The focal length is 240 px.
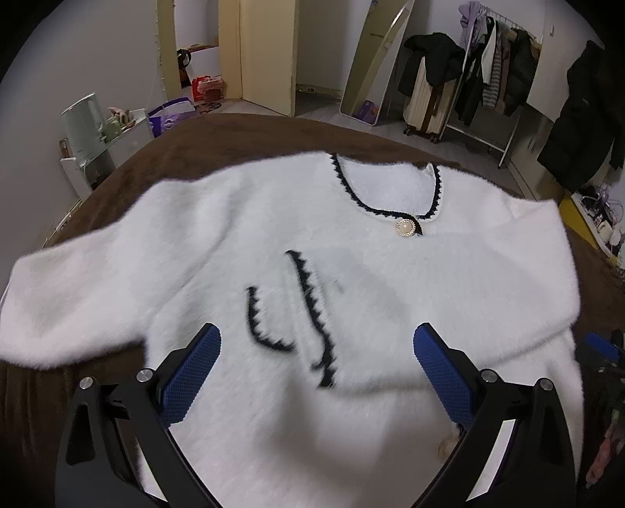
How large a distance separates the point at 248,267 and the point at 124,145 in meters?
1.04

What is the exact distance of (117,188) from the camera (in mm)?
256

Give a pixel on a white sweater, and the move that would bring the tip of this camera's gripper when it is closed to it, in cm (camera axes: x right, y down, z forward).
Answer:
(391, 274), offset (6.7, -2.1, 6.9)

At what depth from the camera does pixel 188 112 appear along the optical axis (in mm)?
938

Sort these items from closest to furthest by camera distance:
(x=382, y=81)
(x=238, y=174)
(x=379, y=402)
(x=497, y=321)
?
(x=379, y=402)
(x=497, y=321)
(x=238, y=174)
(x=382, y=81)

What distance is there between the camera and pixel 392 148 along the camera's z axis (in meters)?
0.35

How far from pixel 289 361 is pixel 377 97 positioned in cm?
189.4

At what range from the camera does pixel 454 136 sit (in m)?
1.57

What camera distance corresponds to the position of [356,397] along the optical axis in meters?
0.14

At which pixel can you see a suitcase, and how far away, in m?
[428,105], 1.216 m

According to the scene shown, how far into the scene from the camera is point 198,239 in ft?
0.66

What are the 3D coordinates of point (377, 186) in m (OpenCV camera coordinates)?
(0.076, -0.087, 0.273)

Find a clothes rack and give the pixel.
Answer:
(492, 66)

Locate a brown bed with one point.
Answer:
(234, 140)

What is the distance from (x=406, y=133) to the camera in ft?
4.67

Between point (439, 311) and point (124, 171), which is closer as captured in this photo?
point (439, 311)

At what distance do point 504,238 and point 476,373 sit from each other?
256 millimetres

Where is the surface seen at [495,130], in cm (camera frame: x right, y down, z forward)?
(144.7, -102.3, 129.7)

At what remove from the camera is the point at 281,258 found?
19.9cm

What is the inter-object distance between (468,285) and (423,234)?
0.07 meters
